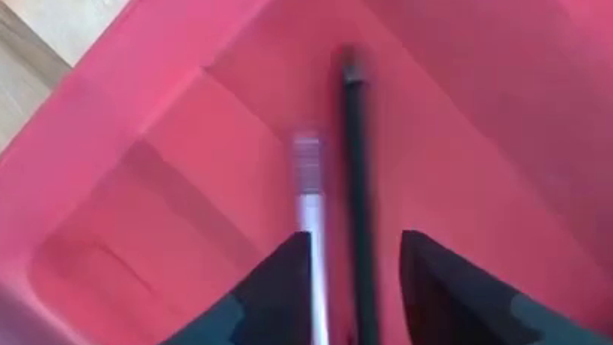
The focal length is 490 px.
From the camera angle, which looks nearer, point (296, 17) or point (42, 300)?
point (296, 17)

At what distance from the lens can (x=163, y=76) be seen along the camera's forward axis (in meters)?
0.168

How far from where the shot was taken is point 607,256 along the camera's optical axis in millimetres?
170

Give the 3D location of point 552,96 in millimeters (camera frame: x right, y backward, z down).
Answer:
(81, -157, -25)

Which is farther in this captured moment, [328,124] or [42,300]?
[42,300]

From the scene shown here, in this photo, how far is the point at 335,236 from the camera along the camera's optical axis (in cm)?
18.0

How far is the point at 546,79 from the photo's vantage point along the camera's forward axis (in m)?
0.155

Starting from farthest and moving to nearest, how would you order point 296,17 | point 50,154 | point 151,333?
point 151,333, point 50,154, point 296,17

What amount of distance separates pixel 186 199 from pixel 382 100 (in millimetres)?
80

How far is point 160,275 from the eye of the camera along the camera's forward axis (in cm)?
19.3

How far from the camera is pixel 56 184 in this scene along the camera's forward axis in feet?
0.607

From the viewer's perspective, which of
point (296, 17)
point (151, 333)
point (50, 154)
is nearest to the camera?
point (296, 17)

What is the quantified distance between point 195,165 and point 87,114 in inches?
1.67

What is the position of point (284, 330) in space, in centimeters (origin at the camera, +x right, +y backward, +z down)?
(-0.3, -6.5, 2.1)

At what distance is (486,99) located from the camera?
0.522ft

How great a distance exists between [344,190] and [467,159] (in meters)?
0.044

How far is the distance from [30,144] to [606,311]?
220mm

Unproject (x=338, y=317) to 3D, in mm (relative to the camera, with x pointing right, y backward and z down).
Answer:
(13, -188, 56)

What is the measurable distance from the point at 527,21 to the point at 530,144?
40 millimetres

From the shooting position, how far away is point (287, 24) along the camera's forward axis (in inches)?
6.24

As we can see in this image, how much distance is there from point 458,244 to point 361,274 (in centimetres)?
3.7

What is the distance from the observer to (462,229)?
0.173 metres
